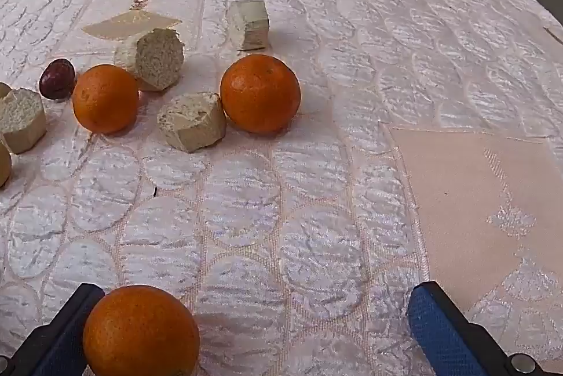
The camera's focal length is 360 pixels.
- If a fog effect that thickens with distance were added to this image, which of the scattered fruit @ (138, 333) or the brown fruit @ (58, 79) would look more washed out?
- The brown fruit.
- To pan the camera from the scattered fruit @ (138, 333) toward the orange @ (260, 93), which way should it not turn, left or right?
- Left.
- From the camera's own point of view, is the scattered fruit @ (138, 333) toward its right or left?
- Left.
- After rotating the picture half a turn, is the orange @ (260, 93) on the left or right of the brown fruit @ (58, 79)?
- Left.
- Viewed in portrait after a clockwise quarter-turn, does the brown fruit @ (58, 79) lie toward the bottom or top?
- Top.
